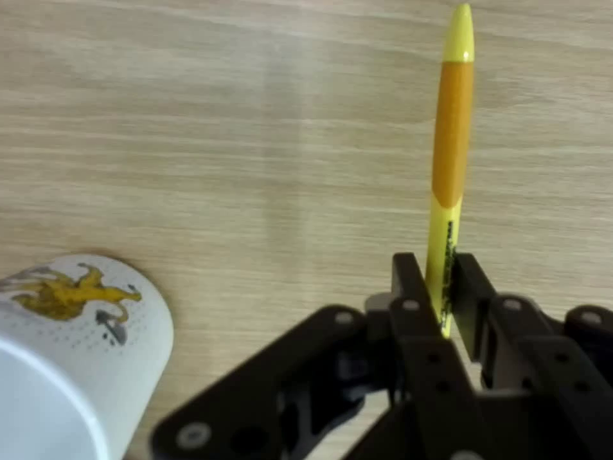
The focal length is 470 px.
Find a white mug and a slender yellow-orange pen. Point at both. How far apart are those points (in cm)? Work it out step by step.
White mug: at (53, 343), depth ≈ 15.3 cm
Slender yellow-orange pen: at (453, 123), depth ≈ 14.1 cm
Offset across the image ≈ 14.4 cm
Depth offset = 15.3 - 14.1 = 1.2 cm
Straight-line distance = √(offset across the image² + depth offset²) = √(14.4² + 1.2²) = 14.4 cm
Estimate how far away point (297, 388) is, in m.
0.098
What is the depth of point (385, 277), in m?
0.228
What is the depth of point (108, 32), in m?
0.192
